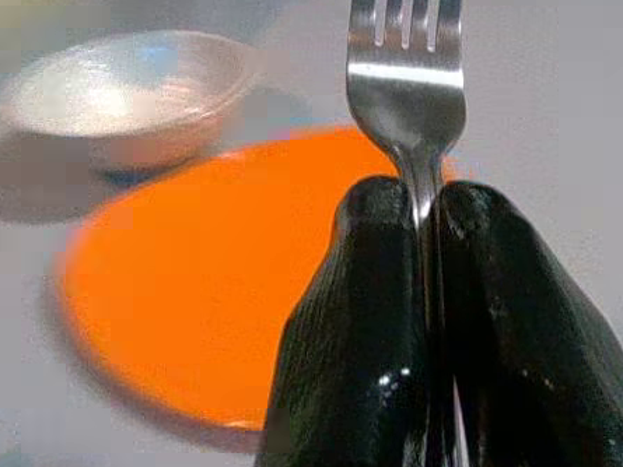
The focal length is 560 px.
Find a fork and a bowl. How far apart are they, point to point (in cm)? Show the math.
Fork: at (405, 85), depth ~ 11.7 cm
Bowl: at (142, 99), depth ~ 41.9 cm
Difference across the image ~ 18.5 cm
Depth difference = 41.9 - 11.7 = 30.2 cm
Straight-line distance = sqrt(difference across the image**2 + depth difference**2) = sqrt(18.5**2 + 30.2**2) = 35.4 cm
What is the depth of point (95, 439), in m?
0.23
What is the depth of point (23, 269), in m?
0.31
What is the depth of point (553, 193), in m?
0.35
